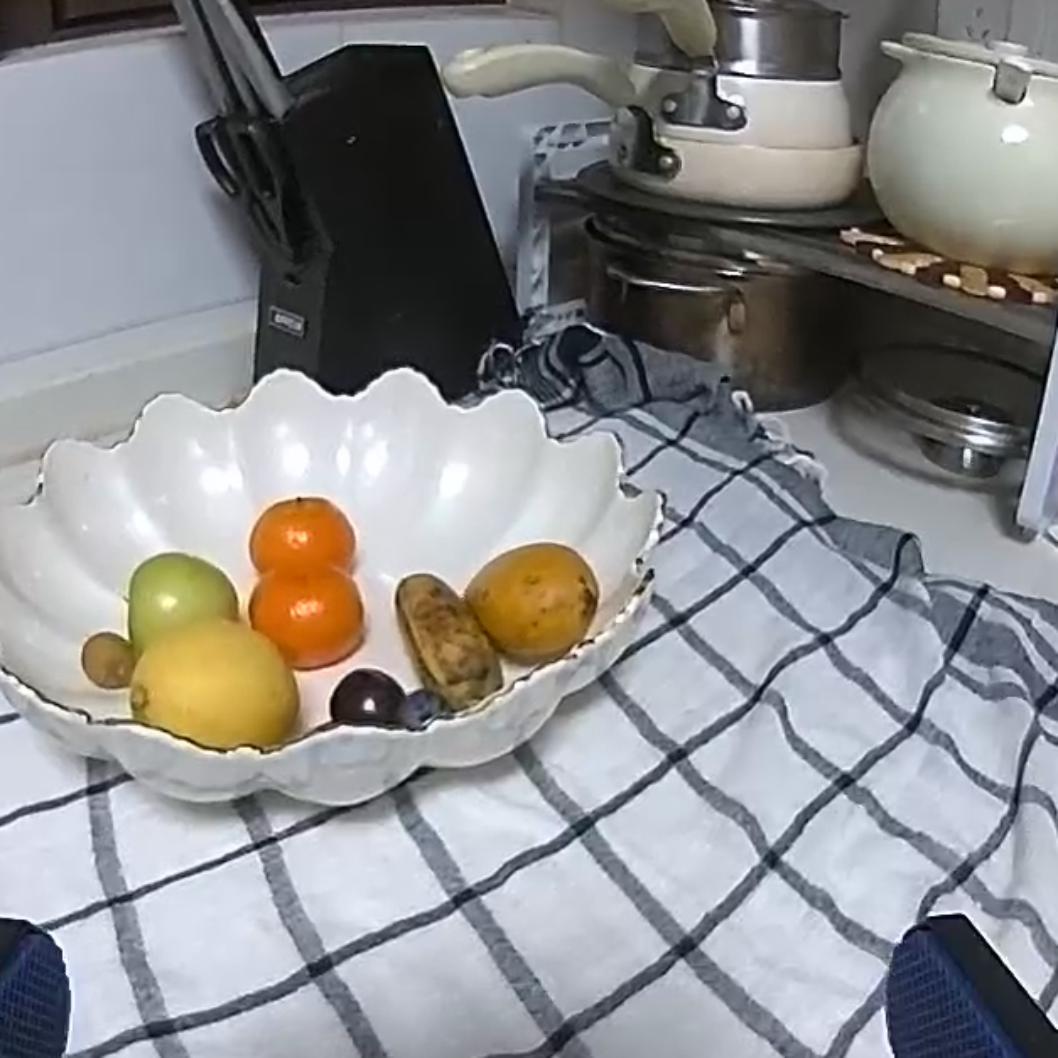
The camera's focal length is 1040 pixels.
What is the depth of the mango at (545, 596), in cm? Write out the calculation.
Physical span ≈ 4.7 cm
Edge pixels: (486, 636), (590, 567)
Apparent span = √((590 − 486)² + (636 − 567)²) = 125 px
Distance from the camera = focal length × physical span ÷ apparent span = 1040 × 4.7 ÷ 125 = 39.1 cm
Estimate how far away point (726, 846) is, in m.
0.35
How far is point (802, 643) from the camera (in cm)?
43.9
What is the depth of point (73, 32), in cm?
56.7
